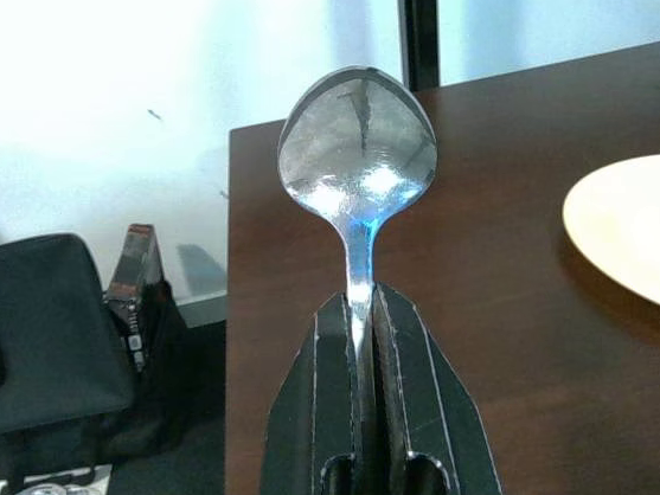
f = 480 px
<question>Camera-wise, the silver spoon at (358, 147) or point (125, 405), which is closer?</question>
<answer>The silver spoon at (358, 147).</answer>
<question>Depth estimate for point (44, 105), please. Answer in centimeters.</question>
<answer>87.5 centimeters.</answer>
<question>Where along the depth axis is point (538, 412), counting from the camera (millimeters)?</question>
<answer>246 millimeters.</answer>
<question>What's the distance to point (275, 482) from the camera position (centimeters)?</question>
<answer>6.5 centimeters.</answer>
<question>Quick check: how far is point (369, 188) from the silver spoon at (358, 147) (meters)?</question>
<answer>0.012 meters.</answer>
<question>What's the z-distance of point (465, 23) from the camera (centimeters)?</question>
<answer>90.7 centimeters.</answer>
